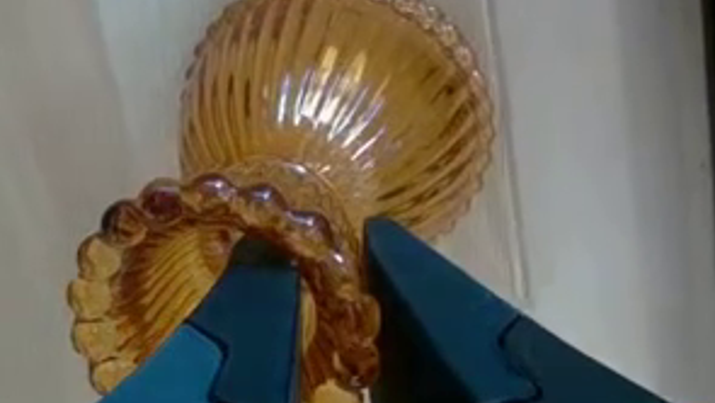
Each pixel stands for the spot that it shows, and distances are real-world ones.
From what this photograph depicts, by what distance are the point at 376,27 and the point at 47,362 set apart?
0.12 m

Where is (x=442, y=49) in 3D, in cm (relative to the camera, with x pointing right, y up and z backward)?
(1.6, 3.1, -15.9)

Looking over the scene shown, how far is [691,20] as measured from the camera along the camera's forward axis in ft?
0.70

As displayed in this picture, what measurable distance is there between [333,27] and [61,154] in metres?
0.08

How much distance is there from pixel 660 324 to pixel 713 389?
2.7 centimetres

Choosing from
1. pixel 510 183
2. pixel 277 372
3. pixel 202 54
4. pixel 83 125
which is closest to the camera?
pixel 277 372

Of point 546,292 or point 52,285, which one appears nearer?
point 52,285

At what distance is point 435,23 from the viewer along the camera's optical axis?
16.3 centimetres

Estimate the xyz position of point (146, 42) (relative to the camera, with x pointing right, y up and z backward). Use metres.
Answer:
(-0.048, 0.036, -0.174)

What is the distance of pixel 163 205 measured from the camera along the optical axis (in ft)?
0.31

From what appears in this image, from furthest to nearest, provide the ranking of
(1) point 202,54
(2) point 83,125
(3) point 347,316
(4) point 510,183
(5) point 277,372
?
(4) point 510,183, (2) point 83,125, (1) point 202,54, (3) point 347,316, (5) point 277,372

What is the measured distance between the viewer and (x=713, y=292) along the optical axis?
0.24m

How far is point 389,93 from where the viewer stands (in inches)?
5.72

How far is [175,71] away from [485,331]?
0.12 meters

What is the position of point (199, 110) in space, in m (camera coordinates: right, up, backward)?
(-0.030, 0.017, -0.144)

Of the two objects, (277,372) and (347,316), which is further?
(347,316)

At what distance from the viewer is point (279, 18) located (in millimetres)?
152

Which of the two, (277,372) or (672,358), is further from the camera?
(672,358)

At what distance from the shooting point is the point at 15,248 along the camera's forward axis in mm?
191

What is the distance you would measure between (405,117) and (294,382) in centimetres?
7.9

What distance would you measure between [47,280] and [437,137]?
0.353ft

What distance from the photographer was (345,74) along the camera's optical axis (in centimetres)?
14.4

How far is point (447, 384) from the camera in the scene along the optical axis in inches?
2.74
